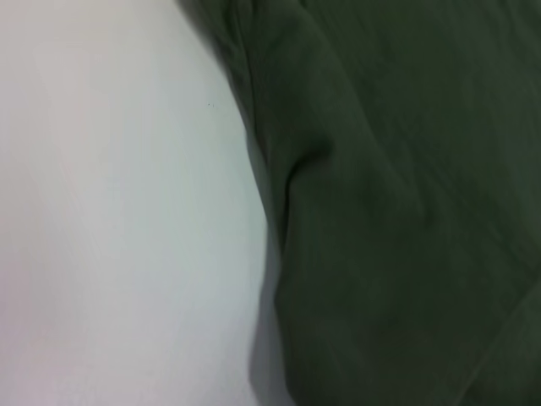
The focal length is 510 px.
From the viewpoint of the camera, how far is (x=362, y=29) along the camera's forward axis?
272 mm

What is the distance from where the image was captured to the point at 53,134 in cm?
17.9

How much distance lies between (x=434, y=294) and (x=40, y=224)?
0.573ft

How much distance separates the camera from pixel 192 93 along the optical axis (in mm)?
211

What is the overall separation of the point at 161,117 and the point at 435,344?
158mm

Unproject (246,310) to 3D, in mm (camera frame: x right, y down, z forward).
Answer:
(-7, 40, 198)

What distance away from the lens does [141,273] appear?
0.182m

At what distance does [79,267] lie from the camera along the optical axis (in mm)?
172

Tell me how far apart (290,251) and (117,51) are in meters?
0.103

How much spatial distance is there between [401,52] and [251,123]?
0.112m

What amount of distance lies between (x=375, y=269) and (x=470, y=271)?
6.4 cm

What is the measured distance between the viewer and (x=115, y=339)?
6.76 inches

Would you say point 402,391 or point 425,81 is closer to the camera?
point 402,391

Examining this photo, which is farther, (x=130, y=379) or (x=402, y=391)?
(x=402, y=391)

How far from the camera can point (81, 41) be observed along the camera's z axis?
19.3 cm

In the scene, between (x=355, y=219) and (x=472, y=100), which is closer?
(x=355, y=219)

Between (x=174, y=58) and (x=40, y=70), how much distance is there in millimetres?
52

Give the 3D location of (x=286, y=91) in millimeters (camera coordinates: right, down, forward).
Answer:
(9, -47, 212)

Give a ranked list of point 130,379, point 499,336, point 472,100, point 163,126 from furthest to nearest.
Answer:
point 472,100, point 499,336, point 163,126, point 130,379

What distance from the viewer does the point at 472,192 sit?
0.922 ft

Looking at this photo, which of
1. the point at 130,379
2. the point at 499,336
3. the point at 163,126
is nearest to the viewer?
the point at 130,379

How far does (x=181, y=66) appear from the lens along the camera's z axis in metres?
0.212

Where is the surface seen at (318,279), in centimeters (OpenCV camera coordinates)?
(2.2, 3.0, 21.0)
